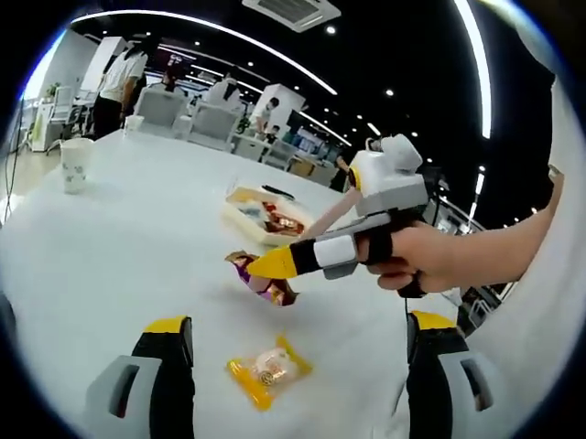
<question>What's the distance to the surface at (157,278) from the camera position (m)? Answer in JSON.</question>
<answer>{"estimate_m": 0.167}</answer>
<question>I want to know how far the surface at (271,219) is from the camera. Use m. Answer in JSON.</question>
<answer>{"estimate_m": 0.414}</answer>
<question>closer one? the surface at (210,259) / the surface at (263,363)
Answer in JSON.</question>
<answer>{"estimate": "surface at (263,363)"}</answer>
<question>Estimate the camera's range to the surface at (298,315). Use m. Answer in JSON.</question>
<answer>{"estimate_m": 0.226}</answer>
